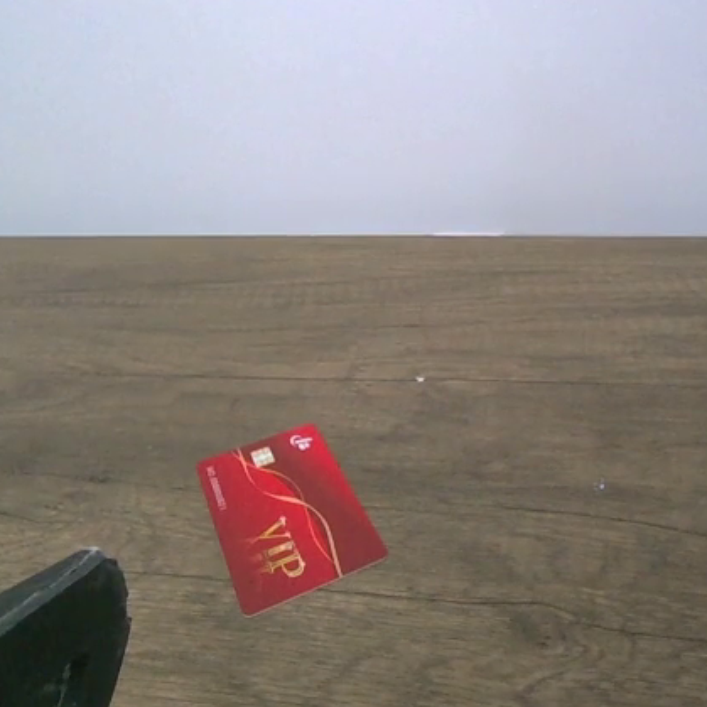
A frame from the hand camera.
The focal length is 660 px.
Q: How far in the gripper's pointing direction does the single red card lie beyond the fingertips? In centimeters, please. Round it.
A: Roughly 13 centimeters.
Q: State the lateral offset of the single red card with respect to the gripper tips. In centimeters, please. Round it.
A: Something like 5 centimeters to the left.
